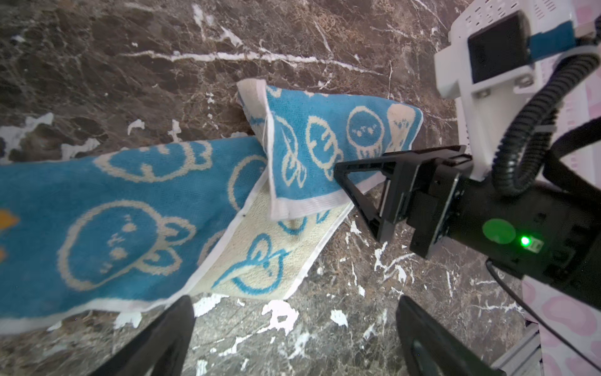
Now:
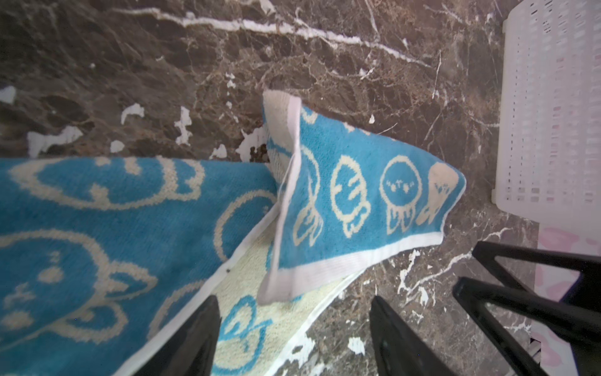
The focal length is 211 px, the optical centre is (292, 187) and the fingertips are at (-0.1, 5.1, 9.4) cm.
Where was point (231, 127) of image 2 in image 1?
[212, 133]
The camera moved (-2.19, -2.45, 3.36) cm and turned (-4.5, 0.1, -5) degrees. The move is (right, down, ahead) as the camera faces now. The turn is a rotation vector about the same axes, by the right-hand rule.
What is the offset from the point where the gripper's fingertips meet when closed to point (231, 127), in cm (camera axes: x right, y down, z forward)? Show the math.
Match in image 1: (212, 133)
Lens distortion: small, but non-square pixels can throw off triangulation
Depth by eye ≈ 13.6 cm
Right of the camera ≈ -3.9 cm
Down from the camera ≈ -3.7 cm
Offset = (right, down, depth) - fingertips = (-3.9, -3.7, 13.6) - (-0.1, 5.1, 9.4) = (-3.8, -8.8, 4.2) cm
Is that point where the fingertips would close? no
